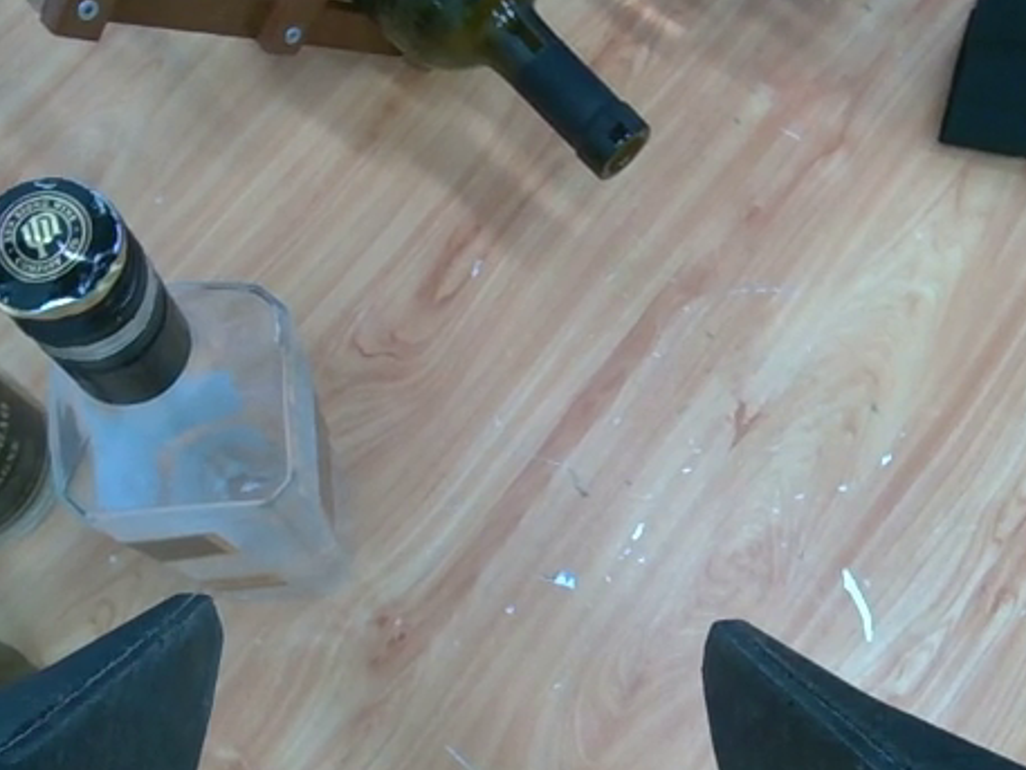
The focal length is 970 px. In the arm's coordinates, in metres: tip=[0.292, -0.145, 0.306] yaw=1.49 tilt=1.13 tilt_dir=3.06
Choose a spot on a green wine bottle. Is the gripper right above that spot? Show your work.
Green wine bottle: pixel (447, 3)
Going straight down, the gripper lands at: (470, 717)
Gap right in the picture ≈ -0.012 m
Gap up in the picture ≈ 0.290 m
Picture right, in the arm's axes = (cos(yaw), sin(yaw)) = (cos(1.49), sin(1.49)) = (0.081, 0.997)
Picture up, in the arm's axes = (-sin(yaw), cos(yaw)) = (-0.997, 0.081)
Move = gap right × picture right + gap up × picture up = -0.012 × (0.081, 0.997) + 0.290 × (-0.997, 0.081) = (-0.290, 0.012) m
New position = tip + move = (0.292, -0.145) + (-0.290, 0.012) = (0.002, -0.133) m
Distance to move = √((-0.290)² + 0.012²) = 0.290 m
Lined up (within 0.02 m)? 0.290 ≥ 0.02, so no
